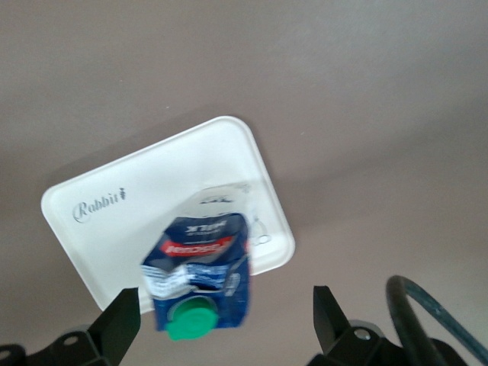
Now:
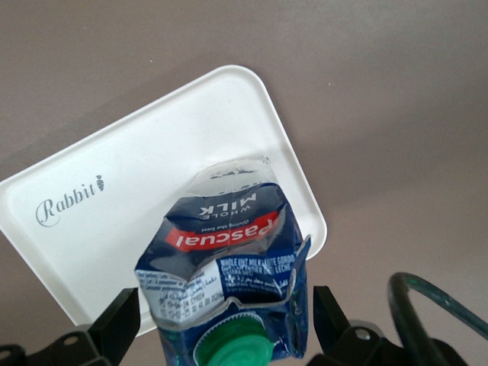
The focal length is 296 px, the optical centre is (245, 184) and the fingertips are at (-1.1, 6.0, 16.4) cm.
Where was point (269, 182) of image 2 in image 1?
[238, 212]
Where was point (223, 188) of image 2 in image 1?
[206, 213]
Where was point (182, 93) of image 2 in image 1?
[188, 133]
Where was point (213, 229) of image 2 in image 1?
[192, 243]
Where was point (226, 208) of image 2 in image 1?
[204, 229]
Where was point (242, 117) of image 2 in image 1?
[232, 154]
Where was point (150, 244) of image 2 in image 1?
[151, 251]
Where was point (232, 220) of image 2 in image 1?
[205, 238]
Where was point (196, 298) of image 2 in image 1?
[172, 283]
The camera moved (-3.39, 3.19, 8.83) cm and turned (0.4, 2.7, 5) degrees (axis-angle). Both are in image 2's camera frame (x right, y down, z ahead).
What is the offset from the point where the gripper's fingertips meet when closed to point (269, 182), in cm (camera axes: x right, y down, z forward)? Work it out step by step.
In image 1: (238, 212)
Lens distortion: small
Without the rotation = (238, 212) rotated by (-0.4, -2.7, -5) degrees = (227, 215)
Parallax in x = 227 - 269 = -42 px
Pixels from centre = 227 - 245 = -18 px
Depth = (focal length * move right - pixels from centre * move ahead) / parallax = (296 * (-3.39) - (-18) * 8.83) / (-42) = (-1003.44 - (-158.94)) / (-42) = -844.5 / (-42) = 20.1 cm
Right of the camera = (x - centre x) * depth / focal length = (269 - 245) * 20.1 / 296 = 1.6 cm
Down from the camera = (y - centre y) * depth / focal length = (182 - 184) * 20.1 / 296 = -0.1 cm
Offset = (right, down, depth) - fingertips = (1.6, -0.1, 20.1) - (-1.1, 6.0, 16.4) = (2.7, -6.1, 3.7) cm
Between the fingers? no
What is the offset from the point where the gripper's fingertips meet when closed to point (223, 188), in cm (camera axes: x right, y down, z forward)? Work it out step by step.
In image 1: (206, 213)
Lens distortion: small
Without the rotation = (206, 213) rotated by (-0.4, -2.7, -5) degrees = (194, 219)
Parallax in y = 219 - 188 = 31 px
Pixels from centre = 219 - 184 = 35 px
Depth = (focal length * move down - pixels from centre * move ahead) / parallax = (296 * 3.19 - 35 * 8.83) / 31 = (944.24 - 309.05) / 31 = 635.19 / 31 = 20.5 cm
Right of the camera = (x - centre x) * depth / focal length = (223 - 245) * 20.5 / 296 = -1.5 cm
Down from the camera = (y - centre y) * depth / focal length = (188 - 184) * 20.5 / 296 = 0.3 cm
Offset = (right, down, depth) - fingertips = (-1.5, 0.3, 20.5) - (-1.1, 6.0, 16.4) = (-0.4, -5.7, 4.1) cm
Between the fingers? no
